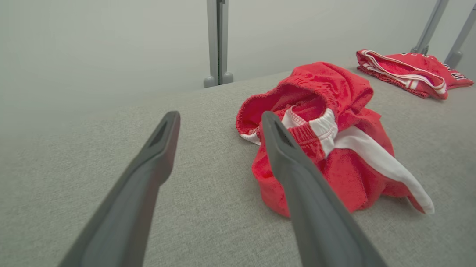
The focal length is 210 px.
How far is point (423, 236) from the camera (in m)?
0.20
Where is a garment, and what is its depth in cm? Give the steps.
Location: (412, 70)
Edges: (365, 49), (453, 87)
Span in the image = √((453 − 365)² + (87 − 49)²) = 96 px
Real span ≈ 18.8 cm
Distance from the camera = focal length × real span / span in the image = 210 × 18.8 / 96 = 41.1 cm
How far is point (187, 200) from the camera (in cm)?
22.5
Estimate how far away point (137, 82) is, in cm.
65.4
